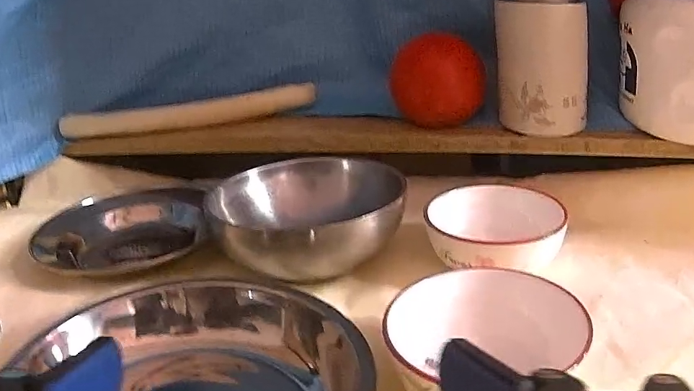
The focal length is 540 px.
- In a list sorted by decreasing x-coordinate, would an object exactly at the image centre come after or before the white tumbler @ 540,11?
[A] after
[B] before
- [A]
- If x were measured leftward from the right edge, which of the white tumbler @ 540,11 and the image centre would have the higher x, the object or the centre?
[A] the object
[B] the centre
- [B]
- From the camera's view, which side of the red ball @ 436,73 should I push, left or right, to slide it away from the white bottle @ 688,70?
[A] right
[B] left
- [A]
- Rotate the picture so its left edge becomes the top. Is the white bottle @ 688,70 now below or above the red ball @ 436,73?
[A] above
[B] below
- [B]
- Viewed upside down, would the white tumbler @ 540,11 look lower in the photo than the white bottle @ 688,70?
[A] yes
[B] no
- [A]
